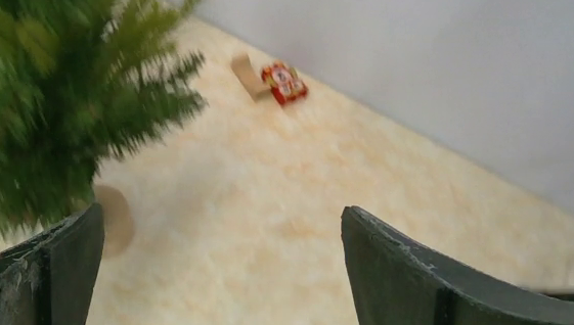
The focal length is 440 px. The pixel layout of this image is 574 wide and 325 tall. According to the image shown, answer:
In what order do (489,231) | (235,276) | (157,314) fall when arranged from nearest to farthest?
1. (157,314)
2. (235,276)
3. (489,231)

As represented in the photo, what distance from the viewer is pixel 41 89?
23.1 centimetres

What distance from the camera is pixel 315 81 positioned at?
2.361ft

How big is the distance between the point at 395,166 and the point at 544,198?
0.224 m

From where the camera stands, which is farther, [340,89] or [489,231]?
[340,89]

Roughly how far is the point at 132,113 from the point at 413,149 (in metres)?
0.506

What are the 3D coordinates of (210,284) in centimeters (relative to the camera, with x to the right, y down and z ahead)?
(-9.0, 14.1, 50.8)

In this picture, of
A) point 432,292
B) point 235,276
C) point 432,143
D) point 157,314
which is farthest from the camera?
point 432,143

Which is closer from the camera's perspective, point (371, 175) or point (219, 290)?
point (219, 290)

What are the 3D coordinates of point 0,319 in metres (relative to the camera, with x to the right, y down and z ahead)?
(-0.052, 0.029, 0.075)

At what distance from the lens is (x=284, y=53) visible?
717 mm

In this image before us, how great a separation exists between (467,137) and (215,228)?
0.391 metres

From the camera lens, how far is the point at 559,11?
507 millimetres

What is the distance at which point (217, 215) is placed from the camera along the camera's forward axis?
0.556 meters

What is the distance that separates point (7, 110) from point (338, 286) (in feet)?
1.396

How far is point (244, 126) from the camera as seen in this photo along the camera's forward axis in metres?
0.639

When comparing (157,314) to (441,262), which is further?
(157,314)

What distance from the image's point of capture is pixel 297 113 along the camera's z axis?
0.674 meters

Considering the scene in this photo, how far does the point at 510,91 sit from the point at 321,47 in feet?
0.847

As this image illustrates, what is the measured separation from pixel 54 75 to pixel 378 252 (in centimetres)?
20.7

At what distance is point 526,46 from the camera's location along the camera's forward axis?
21.55 inches

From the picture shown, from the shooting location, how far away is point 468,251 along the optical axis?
24.05 inches

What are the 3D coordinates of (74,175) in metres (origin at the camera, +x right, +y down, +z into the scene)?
(-0.137, 0.008, 0.270)
